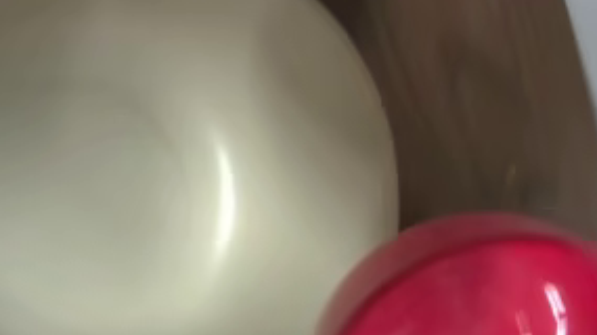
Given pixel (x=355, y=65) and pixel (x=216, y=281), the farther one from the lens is pixel (x=216, y=281).
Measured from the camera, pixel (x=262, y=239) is 24.1 cm away.
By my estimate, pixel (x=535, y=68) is 44.5 cm from the camera.
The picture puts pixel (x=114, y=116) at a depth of 20.6 cm.
